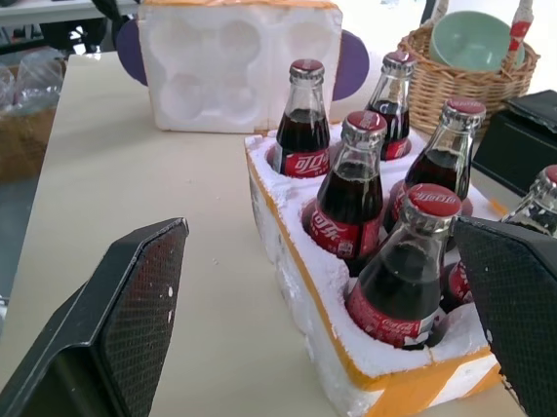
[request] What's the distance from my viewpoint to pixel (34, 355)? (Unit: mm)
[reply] 54
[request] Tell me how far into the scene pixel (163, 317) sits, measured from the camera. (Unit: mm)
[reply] 80
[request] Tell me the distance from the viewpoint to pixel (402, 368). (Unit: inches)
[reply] 8.0
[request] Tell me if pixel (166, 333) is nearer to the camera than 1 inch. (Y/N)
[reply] N
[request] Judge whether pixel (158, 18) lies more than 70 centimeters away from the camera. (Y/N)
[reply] N
